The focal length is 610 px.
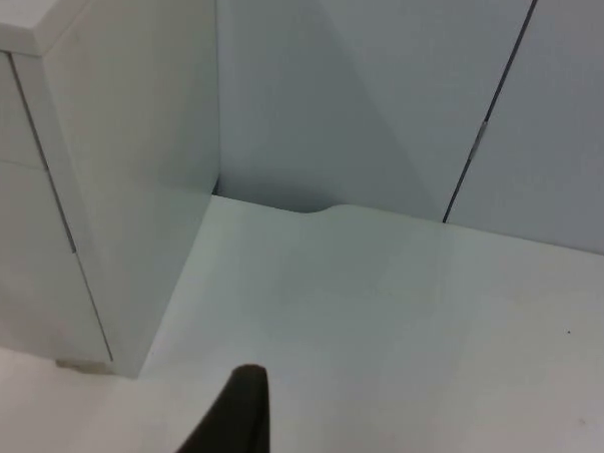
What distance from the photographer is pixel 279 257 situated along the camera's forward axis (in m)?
0.638

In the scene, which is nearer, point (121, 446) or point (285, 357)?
point (121, 446)

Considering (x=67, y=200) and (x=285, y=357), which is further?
(x=285, y=357)

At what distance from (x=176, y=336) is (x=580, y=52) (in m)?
0.426

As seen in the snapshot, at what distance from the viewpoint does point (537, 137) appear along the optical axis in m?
0.581

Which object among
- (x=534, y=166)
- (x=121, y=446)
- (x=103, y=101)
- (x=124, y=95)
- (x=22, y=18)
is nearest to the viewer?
(x=22, y=18)

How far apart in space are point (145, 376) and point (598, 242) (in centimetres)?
49.1

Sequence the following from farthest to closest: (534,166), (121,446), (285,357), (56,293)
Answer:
1. (534,166)
2. (285,357)
3. (121,446)
4. (56,293)

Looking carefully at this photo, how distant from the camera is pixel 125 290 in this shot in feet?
1.516

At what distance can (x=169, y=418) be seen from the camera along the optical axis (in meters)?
0.513

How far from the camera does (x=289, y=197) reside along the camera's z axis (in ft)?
2.338

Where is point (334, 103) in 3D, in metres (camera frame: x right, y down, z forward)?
(0.031, -0.120, 0.598)

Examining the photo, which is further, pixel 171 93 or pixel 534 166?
pixel 534 166

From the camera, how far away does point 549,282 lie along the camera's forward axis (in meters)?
0.648

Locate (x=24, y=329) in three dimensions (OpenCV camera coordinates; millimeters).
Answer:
(-228, 85, 504)

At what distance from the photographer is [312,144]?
2.114 ft

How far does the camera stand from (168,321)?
0.576 m

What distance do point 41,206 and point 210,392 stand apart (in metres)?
0.238

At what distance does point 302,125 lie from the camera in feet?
2.057

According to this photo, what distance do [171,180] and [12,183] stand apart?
0.172 m

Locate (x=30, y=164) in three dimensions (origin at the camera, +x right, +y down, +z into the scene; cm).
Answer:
(-15.1, -3.4, 34.2)

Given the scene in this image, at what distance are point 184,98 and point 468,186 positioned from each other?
0.311 m

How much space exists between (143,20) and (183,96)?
0.386ft
